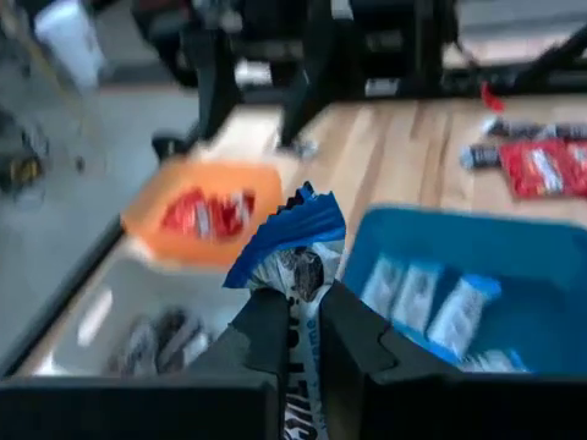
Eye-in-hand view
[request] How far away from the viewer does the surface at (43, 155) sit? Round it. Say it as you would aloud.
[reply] one hundred thirteen inches
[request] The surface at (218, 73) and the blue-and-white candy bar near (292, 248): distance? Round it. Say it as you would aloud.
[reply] eight inches
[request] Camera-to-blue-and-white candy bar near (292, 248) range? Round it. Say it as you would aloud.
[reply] four inches
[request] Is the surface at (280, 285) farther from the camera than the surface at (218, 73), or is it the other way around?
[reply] the surface at (218, 73)
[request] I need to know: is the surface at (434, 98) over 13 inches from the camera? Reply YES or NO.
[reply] YES
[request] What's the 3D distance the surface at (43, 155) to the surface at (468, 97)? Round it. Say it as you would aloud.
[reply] one hundred twenty-four inches
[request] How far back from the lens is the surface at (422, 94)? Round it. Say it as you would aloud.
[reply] twenty-five inches
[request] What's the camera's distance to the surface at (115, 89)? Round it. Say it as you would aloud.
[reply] one hundred thirty-seven inches
